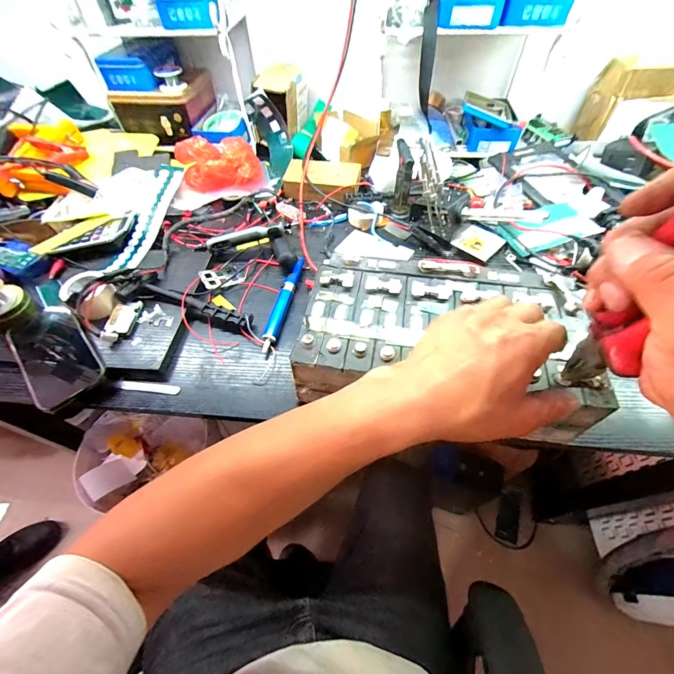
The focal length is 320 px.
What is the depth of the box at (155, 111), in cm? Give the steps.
Edge pixels: (119, 121), (215, 93)
Actual size ~ 23.2 cm
Size in the image = sqrt((215 - 119)**2 + (121 - 93)**2) = 100 px
Distance = focal length * actual size / size in the image = 320 * 23.2 / 100 = 74.2 cm
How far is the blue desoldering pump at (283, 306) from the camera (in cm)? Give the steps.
Edge pixels: (301, 257), (264, 355)
Actual size ~ 16.2 cm
Size in the image = sqrt((301 - 264)**2 + (355 - 257)**2) = 105 px
Distance = focal length * actual size / size in the image = 320 * 16.2 / 105 = 49.4 cm
